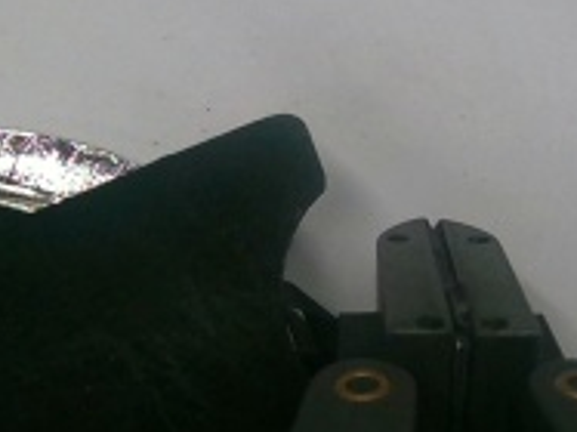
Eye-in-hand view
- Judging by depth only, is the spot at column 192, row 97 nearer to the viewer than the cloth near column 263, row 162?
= No.
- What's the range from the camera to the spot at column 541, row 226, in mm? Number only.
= 120
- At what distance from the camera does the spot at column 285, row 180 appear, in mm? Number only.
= 102
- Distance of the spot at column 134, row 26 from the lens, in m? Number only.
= 0.146
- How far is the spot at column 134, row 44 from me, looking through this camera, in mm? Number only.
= 144
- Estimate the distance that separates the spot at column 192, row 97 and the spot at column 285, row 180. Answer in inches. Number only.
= 1.7
